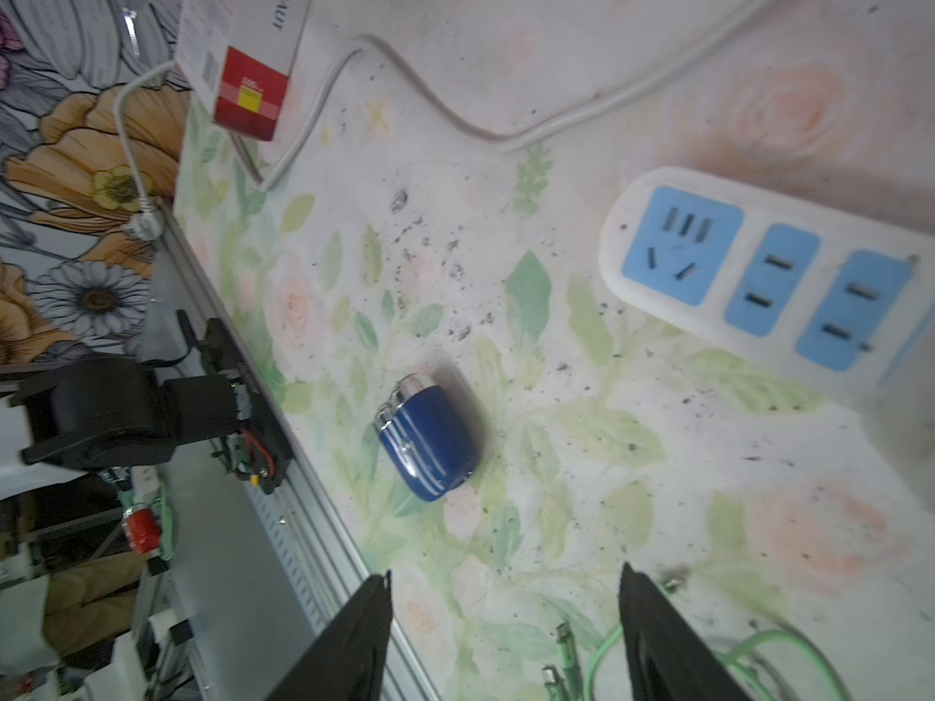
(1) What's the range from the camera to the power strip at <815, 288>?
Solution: Roughly 13 cm.
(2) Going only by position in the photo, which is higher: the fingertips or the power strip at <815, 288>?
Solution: The power strip at <815, 288>.
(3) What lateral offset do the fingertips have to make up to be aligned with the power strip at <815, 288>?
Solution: Right 10 cm.
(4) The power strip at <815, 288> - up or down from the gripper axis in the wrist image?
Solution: Up.
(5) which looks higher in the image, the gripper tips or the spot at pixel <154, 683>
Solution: The gripper tips.
